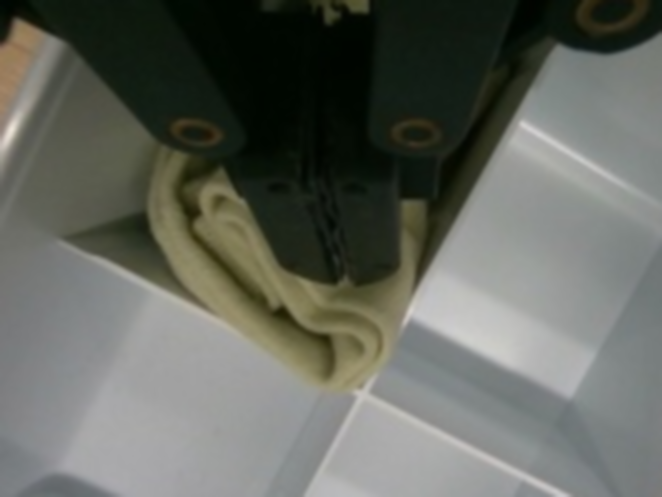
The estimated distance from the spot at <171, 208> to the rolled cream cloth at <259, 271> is 0.016 m.
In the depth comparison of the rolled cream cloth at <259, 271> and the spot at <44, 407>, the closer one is the rolled cream cloth at <259, 271>.
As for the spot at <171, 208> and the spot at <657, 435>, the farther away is the spot at <657, 435>.
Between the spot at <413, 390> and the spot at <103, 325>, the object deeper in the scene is the spot at <103, 325>.
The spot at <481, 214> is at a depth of 0.159 m.
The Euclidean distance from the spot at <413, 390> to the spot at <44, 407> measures 0.086 m.
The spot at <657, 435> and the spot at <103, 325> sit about 0.129 m from each other.
